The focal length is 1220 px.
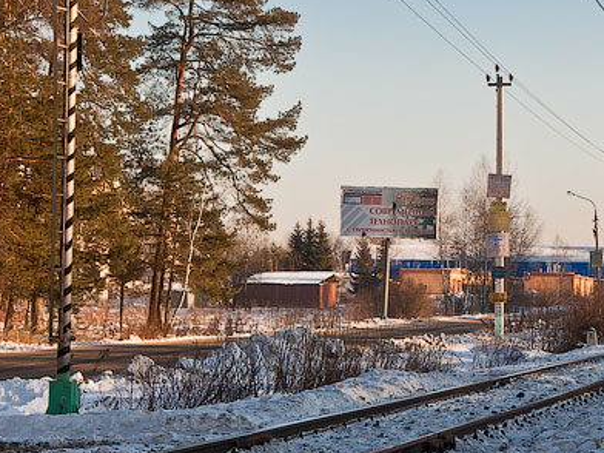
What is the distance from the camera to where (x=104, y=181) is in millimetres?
46251

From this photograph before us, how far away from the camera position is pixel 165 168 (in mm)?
49704

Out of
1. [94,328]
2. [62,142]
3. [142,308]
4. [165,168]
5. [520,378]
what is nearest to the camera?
[62,142]

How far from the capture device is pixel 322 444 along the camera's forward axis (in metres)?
14.5

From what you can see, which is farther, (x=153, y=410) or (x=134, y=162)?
(x=134, y=162)

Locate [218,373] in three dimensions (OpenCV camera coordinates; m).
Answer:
(-1.33, 2.38, 20.74)

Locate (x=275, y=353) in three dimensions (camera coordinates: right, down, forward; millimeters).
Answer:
(-461, 2339, 23355)

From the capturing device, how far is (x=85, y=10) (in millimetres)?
45676

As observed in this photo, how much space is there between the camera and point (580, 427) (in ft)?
50.5

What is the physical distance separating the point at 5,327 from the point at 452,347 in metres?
17.2

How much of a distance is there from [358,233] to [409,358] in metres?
39.0

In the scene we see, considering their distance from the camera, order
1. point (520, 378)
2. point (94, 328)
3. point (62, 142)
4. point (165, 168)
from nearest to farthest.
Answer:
point (62, 142) → point (520, 378) → point (165, 168) → point (94, 328)

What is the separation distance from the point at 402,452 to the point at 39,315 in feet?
134

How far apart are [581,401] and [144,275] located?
33653mm

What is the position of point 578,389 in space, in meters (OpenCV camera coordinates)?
(4.81, 2.85, 21.24)

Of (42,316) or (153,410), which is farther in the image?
(42,316)

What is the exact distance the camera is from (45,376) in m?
25.6

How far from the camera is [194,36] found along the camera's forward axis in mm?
50291

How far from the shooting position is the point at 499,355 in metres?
33.8

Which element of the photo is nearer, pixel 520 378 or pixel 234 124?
pixel 520 378

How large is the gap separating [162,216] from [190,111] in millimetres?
4309

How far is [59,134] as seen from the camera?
793 inches

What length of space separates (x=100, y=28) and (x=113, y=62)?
1367 millimetres
